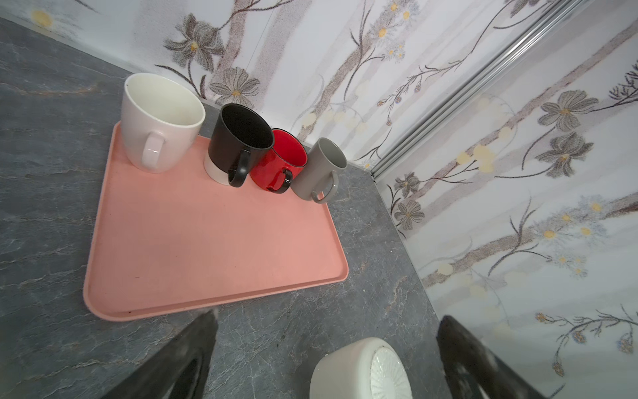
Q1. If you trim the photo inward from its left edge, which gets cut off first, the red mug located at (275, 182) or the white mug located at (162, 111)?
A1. the white mug

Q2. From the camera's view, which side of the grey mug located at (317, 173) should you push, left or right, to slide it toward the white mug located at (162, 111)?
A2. right

